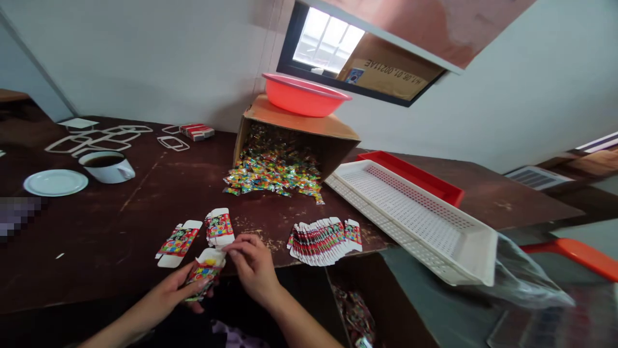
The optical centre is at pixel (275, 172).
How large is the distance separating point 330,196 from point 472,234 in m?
0.680

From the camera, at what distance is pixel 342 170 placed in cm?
84.5

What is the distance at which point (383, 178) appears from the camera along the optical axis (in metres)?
0.874

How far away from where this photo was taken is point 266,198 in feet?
1.843

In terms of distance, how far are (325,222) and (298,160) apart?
1.250 ft

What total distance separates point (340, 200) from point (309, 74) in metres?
0.855

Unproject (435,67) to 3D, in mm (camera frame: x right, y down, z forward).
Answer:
(859, -746, 807)

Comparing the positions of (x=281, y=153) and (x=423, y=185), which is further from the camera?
(x=423, y=185)

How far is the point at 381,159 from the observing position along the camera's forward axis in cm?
116.2

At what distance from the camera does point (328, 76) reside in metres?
0.785

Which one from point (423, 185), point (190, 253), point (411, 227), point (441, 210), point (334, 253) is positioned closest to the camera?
point (190, 253)

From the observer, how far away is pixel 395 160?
43.79 inches

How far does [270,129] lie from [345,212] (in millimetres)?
664

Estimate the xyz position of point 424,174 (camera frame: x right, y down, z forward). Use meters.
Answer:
(0.995, 0.022, 1.006)

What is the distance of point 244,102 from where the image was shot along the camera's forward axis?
76.0 centimetres

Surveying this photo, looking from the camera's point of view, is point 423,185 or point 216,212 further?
point 423,185

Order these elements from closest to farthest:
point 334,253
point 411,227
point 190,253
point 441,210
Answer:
point 190,253 < point 334,253 < point 411,227 < point 441,210

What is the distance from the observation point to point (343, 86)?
85.9 centimetres

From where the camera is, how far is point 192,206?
470mm

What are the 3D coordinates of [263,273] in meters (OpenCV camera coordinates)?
(-0.021, 0.226, 0.250)

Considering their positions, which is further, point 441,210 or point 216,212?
point 441,210

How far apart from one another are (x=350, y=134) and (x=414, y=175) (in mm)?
848

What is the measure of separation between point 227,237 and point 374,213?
53.7cm
